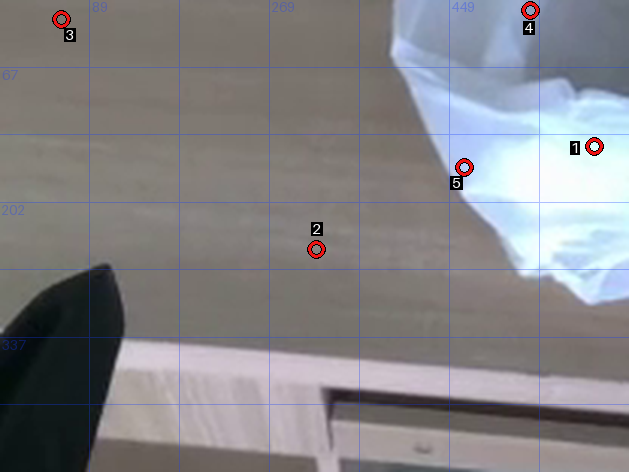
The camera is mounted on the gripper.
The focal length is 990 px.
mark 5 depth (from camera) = 46.8 centimetres.
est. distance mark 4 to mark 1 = 15.6 centimetres.
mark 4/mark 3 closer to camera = Mark 4.
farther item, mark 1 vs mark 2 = Mark 2.
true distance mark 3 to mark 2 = 24.3 centimetres.
